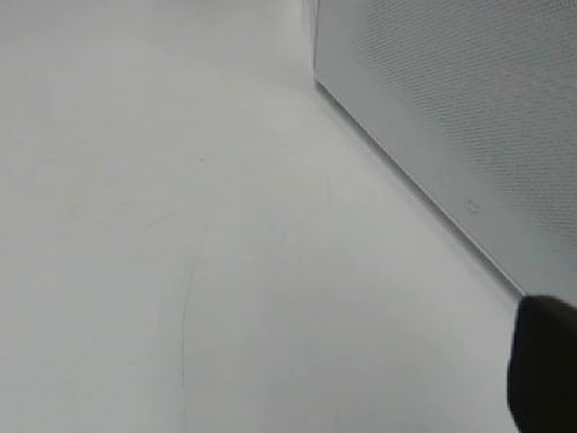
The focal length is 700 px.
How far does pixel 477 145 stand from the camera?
1.334 ft

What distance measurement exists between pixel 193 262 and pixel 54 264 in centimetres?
8.9

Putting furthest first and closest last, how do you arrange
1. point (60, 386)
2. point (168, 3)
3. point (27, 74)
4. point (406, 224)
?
1. point (168, 3)
2. point (27, 74)
3. point (406, 224)
4. point (60, 386)

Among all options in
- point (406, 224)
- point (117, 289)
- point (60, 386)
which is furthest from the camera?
point (406, 224)

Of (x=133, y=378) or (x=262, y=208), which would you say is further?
(x=262, y=208)

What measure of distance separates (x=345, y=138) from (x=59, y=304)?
0.769ft

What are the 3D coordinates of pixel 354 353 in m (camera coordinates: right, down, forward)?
(0.037, 0.078, 0.405)

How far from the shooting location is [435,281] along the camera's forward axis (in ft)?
1.441

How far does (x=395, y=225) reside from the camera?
467mm

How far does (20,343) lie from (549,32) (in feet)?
1.069

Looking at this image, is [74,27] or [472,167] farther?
[74,27]

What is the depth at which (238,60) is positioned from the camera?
0.580 meters

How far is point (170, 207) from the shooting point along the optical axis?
0.475 meters

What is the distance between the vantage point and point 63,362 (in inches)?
15.64

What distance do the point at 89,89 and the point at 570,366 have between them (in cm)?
50.8

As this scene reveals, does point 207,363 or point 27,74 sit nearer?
point 207,363

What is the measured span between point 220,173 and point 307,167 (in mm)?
62

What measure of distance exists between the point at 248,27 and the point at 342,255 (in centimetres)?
25.8

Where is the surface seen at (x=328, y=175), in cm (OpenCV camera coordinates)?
(2.8, -2.9, 49.6)

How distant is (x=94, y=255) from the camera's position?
1.468ft

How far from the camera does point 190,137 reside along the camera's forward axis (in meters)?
0.520

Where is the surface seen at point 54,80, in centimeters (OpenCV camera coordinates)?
(-19.1, -11.1, 56.3)

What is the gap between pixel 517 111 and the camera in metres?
0.367
